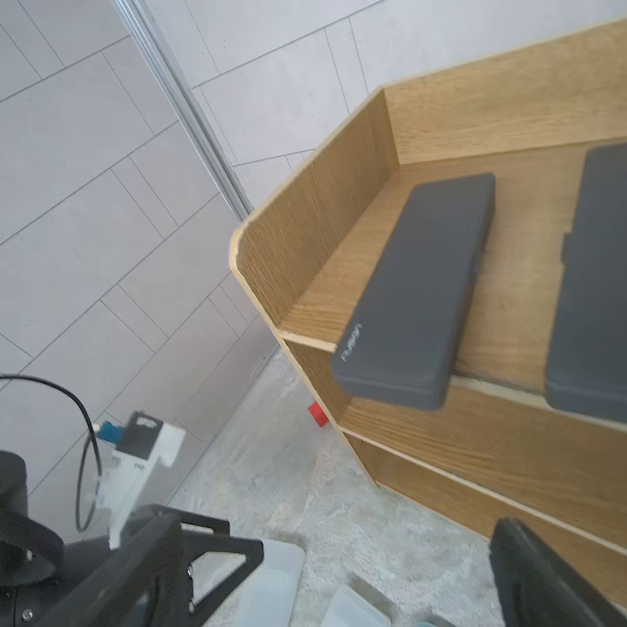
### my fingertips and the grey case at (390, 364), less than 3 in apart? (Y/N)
N

